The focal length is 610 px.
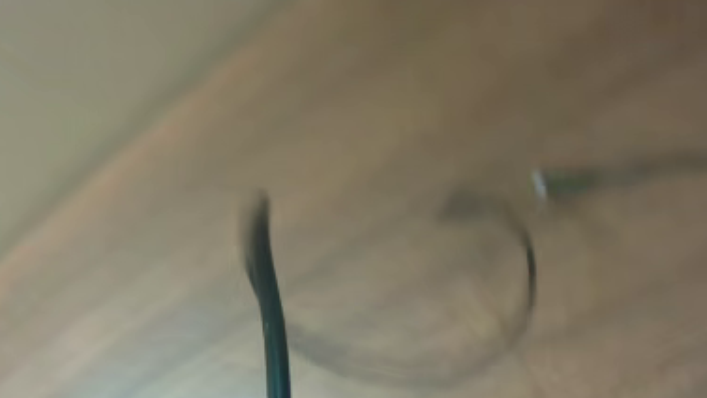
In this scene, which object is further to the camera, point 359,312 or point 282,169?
point 282,169

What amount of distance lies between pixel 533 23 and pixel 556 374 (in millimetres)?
209

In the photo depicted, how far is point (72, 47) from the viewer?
0.472 meters

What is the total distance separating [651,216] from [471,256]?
0.300ft

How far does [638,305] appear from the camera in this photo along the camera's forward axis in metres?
0.308

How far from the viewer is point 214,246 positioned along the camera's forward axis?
0.457 metres

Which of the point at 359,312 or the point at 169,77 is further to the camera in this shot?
the point at 169,77

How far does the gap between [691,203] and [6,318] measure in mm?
575

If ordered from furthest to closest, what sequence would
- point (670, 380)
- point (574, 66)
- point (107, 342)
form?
point (107, 342), point (574, 66), point (670, 380)

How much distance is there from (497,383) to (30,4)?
0.410 m

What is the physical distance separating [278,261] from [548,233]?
178 mm

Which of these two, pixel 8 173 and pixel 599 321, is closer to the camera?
pixel 599 321

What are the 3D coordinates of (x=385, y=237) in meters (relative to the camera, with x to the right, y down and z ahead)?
(0.019, 0.024, 0.388)

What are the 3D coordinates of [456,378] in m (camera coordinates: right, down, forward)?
(0.055, 0.098, 0.336)

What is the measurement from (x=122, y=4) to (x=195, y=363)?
282mm

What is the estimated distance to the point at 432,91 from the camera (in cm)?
40.9

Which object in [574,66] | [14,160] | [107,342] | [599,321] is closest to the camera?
[599,321]

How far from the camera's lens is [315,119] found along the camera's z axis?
449mm

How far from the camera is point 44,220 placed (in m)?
0.586

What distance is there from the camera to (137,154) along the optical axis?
0.542 metres

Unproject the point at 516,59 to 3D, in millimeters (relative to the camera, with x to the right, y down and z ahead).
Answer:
(97, -85, 387)

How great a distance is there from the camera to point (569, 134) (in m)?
0.355

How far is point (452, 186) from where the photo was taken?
37.8 cm
